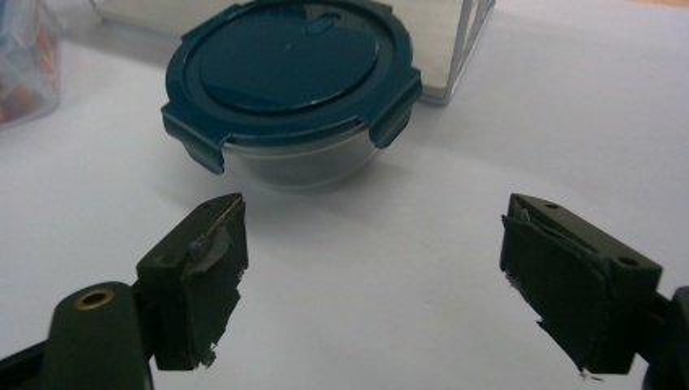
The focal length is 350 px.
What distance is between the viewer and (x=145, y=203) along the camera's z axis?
240 millimetres

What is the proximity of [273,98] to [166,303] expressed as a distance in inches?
5.51

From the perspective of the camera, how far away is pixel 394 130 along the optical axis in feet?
0.64

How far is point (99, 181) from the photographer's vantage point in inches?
10.01

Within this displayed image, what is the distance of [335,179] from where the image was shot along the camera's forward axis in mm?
227

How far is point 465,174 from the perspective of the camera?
234 mm

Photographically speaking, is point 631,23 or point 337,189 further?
point 631,23

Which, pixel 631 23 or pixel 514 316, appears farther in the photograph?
pixel 631 23

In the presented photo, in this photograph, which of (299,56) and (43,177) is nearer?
(299,56)

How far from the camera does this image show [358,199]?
0.751 ft

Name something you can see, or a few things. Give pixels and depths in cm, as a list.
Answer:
- dark teal clip lid (291,69): 20.0 cm

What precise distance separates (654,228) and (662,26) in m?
0.22

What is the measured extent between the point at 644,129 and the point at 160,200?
339 millimetres

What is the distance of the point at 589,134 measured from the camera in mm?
246

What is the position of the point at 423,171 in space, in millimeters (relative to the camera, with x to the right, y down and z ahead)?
(53, -16, 238)

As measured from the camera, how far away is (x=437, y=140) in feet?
0.83

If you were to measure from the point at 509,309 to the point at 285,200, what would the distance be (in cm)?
14.5

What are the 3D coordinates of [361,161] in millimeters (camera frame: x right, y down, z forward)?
(11, -21, 223)
